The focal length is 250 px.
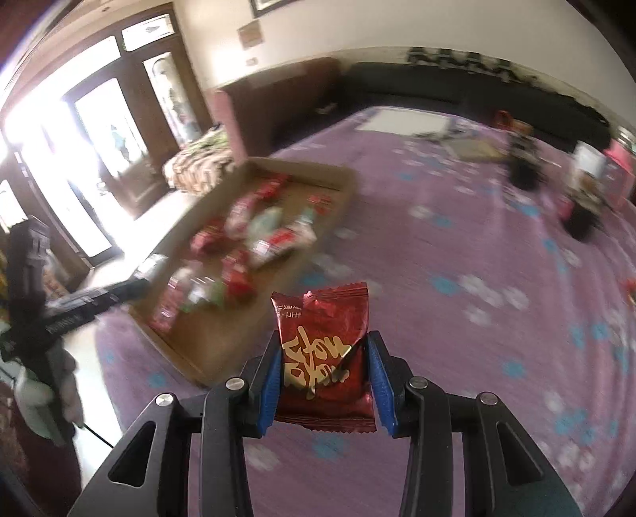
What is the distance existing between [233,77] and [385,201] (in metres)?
2.873

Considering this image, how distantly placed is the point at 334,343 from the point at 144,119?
325.8cm

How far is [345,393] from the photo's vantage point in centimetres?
9.7

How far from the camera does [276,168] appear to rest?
0.356 metres

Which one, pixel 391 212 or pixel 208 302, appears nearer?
pixel 208 302

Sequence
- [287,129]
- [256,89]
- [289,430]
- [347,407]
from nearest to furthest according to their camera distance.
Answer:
[347,407]
[289,430]
[256,89]
[287,129]

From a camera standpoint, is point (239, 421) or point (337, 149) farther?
point (337, 149)

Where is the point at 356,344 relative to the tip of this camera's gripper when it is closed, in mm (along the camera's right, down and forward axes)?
(14, -4, -20)

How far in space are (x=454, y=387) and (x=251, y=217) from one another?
0.971ft

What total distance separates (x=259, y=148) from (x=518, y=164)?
134.8 centimetres

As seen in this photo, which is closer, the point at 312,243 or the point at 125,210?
the point at 312,243

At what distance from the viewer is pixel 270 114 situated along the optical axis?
1.179m

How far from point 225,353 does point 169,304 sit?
0.386 feet

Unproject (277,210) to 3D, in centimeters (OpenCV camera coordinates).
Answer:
(-5.9, -7.9, 29.9)

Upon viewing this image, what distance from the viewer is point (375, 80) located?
1.177m

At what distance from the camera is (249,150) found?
4.058 feet

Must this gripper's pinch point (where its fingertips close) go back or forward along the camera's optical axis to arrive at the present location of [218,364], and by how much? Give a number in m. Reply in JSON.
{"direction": "forward", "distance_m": 0.037}

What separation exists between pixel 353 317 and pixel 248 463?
0.487ft

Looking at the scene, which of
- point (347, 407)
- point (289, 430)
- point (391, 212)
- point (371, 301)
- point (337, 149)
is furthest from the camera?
point (337, 149)

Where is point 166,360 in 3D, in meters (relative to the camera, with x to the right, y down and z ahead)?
(-0.167, 0.092, 0.208)

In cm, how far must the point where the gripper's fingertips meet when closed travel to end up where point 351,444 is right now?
9.1

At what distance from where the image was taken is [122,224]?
210.9cm

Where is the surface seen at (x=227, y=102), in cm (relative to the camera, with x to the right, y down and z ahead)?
(-50.6, -89.1, 97.5)

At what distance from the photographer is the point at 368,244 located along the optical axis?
0.862 ft

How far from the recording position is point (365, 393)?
0.320ft

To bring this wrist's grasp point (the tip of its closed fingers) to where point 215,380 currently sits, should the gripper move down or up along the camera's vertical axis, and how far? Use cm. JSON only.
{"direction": "down", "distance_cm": 5.0}

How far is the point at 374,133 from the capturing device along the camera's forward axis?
0.462m
